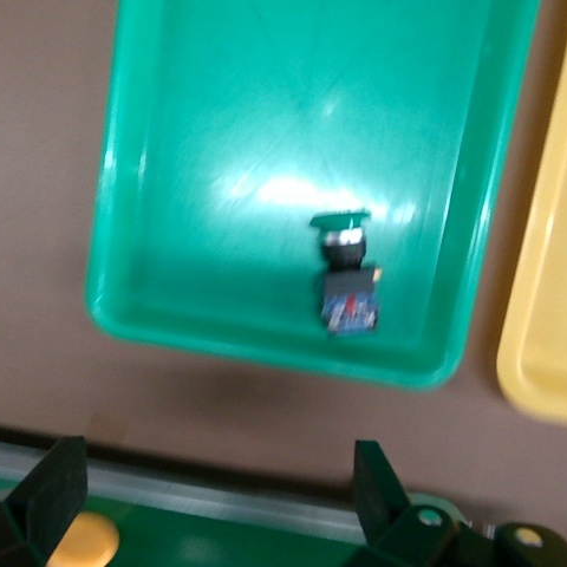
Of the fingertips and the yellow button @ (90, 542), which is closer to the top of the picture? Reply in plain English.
The fingertips are closer to the top edge than the yellow button @ (90, 542).
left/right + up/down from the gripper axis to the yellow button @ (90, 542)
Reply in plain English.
To center the yellow button @ (90, 542) on the tool axis, the gripper moves 3.3 inches left and 3.9 inches down.
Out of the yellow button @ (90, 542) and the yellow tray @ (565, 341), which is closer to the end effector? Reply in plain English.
Of the yellow button @ (90, 542) and the yellow tray @ (565, 341), the one the claw is nearest to is the yellow button.
